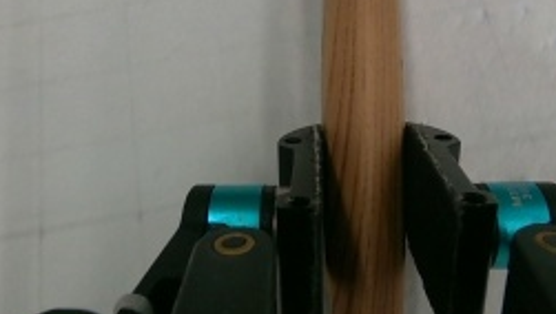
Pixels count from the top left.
1. Check whether the distance from the camera to the spot at (506,98) is below 20 centimeters.
Yes
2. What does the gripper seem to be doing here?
Gripping a wooden rod
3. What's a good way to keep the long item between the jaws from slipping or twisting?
Grip it firmly and squarely from both sides
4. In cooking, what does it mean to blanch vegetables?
Boil them briefly, then cool them in ice water
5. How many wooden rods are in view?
There is one wooden rod.
